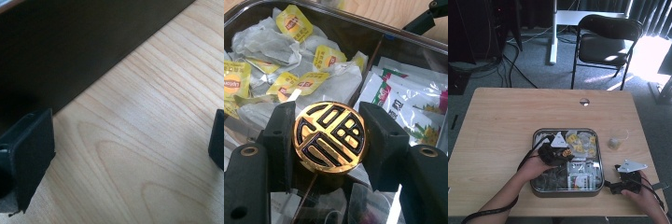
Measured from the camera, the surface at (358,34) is 18.6 centimeters away.
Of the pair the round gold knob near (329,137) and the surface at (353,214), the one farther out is the surface at (353,214).
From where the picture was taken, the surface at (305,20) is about 18.7 centimeters away.
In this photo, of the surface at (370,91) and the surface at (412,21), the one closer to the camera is the surface at (370,91).
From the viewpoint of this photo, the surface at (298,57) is 18.4 centimeters away.
